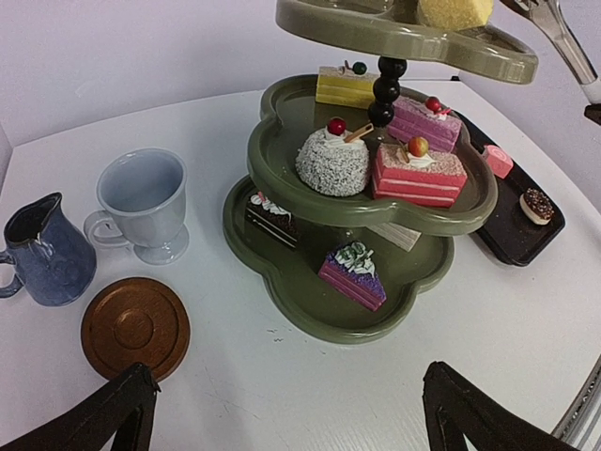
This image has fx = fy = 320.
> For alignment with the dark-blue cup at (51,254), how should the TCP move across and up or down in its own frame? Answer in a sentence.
It's 0.227 m left and 0.045 m down in the gripper's frame.
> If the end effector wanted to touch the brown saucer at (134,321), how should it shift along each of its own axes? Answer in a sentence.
Measured from the fingertips in the gripper frame, the brown saucer at (134,321) lies 0.150 m left, 0.115 m down and 0.139 m forward.
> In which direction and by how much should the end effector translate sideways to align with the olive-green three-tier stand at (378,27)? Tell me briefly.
Approximately 0.042 m right.
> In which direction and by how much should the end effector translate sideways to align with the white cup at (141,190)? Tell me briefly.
Approximately 0.157 m left.
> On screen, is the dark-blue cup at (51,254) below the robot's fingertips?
No.
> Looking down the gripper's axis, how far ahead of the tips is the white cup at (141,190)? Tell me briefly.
Roughly 0.229 m ahead of the tips.
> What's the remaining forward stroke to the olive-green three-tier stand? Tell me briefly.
0.098 m more.
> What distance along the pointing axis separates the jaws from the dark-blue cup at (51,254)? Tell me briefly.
Close to 0.142 m.
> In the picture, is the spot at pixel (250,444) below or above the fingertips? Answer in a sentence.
In the picture, the spot at pixel (250,444) is below the fingertips.
